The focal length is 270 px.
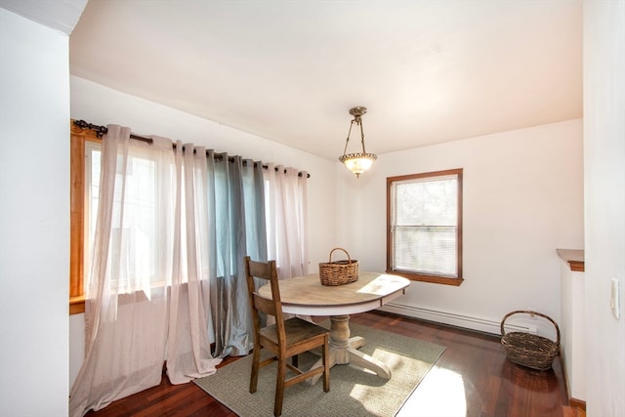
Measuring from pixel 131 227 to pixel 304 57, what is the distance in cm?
183

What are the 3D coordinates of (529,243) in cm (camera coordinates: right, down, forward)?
(241, 39, 304)

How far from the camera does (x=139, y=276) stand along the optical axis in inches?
86.7

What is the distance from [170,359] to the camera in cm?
228

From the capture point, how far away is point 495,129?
3.12 metres

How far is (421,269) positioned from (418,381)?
68.6 inches

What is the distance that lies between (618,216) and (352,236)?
378cm

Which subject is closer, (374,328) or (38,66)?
(38,66)

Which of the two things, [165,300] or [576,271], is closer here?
[576,271]

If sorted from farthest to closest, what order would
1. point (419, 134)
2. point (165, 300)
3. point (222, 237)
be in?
point (419, 134)
point (222, 237)
point (165, 300)

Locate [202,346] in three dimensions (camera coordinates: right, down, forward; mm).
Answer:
(-1002, 1256, 2502)

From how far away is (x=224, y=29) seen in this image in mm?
1503

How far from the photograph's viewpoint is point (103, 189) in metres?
2.02

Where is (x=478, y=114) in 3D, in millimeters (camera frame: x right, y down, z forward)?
(1636, -926, 2711)

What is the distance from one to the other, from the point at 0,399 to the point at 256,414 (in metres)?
1.33

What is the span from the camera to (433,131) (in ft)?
10.5

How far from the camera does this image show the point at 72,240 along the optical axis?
192 cm

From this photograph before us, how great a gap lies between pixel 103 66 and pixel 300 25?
4.68 feet

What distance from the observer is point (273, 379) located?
229 cm

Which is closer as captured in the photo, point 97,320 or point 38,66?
point 38,66

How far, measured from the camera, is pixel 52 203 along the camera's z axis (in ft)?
3.89

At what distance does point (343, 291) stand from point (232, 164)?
169 cm

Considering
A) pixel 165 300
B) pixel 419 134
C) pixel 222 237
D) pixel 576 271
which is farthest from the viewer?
pixel 419 134
